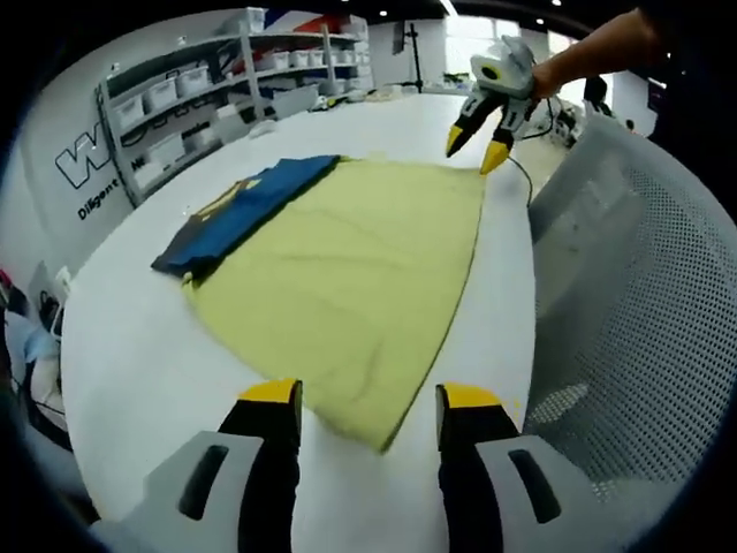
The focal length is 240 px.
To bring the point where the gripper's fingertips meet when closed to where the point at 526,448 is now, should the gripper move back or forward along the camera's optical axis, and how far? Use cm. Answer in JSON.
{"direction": "back", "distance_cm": 7.4}

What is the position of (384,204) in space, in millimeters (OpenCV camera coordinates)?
(12, -84, 278)

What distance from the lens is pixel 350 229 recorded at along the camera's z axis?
248 millimetres

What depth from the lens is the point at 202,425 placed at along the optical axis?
117mm

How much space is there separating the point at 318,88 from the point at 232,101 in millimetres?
1336

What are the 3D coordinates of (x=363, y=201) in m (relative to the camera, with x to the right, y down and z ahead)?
(-0.013, -0.092, 0.289)

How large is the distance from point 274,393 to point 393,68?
5707 millimetres

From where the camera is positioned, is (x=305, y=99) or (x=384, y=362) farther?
(x=305, y=99)

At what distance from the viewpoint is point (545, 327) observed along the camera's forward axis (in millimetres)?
153

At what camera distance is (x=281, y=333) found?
16.9cm

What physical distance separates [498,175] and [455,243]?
19.9 centimetres

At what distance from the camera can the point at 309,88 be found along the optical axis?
8.085ft

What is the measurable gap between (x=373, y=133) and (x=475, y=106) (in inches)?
13.50

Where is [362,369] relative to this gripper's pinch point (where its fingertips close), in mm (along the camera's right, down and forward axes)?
(-5, 8, 22)

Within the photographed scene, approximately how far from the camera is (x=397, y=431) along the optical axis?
11.7 cm

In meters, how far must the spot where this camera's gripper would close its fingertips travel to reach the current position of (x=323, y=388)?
0.038

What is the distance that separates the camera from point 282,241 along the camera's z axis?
24.9 centimetres

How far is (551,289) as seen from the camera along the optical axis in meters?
0.169

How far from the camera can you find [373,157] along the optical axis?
406 millimetres

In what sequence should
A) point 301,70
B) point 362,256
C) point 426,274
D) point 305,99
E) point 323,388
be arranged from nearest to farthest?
point 323,388 → point 426,274 → point 362,256 → point 305,99 → point 301,70

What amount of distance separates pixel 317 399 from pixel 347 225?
17.7 cm

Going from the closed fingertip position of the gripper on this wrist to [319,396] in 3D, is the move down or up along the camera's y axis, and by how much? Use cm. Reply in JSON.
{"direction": "down", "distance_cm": 2.4}

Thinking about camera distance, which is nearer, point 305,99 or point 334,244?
point 334,244

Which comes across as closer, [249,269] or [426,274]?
[426,274]

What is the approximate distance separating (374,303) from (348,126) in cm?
68.1

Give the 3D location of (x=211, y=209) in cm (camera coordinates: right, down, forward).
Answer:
(-28.1, -11.6, 34.5)

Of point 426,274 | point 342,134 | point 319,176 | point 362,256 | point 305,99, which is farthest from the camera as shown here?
point 305,99
